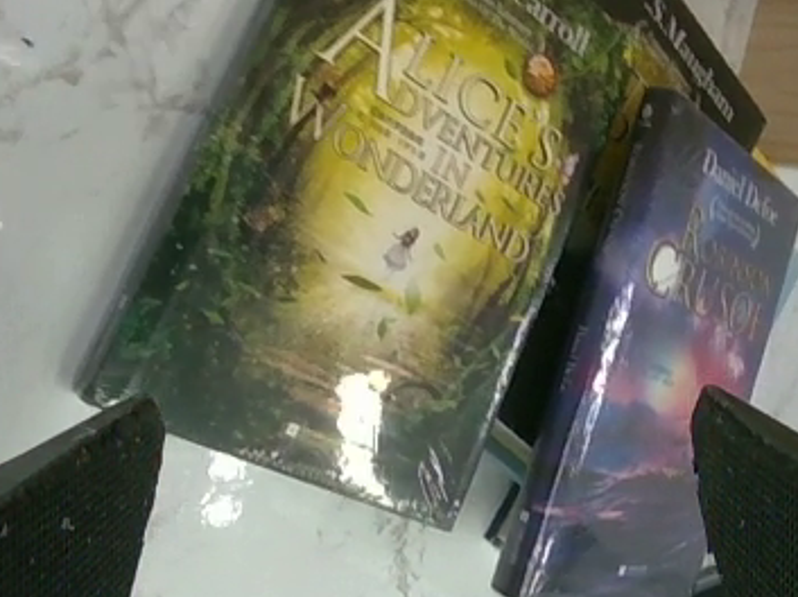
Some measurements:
Relative to the dark blue book at 686,279, is the gripper on the right? Reply YES or NO.
NO
With a reach of 68 millimeters from the fingertips, would the gripper be able to touch the green-gold book at 331,297 without moving the arm? Reply YES or NO.
NO
Say the robot moves its gripper 310 millimeters forward in the direction it's pointing. Would the fingertips end up past where they'd be level with the dark blue book at 686,279? Reply YES or NO.
YES
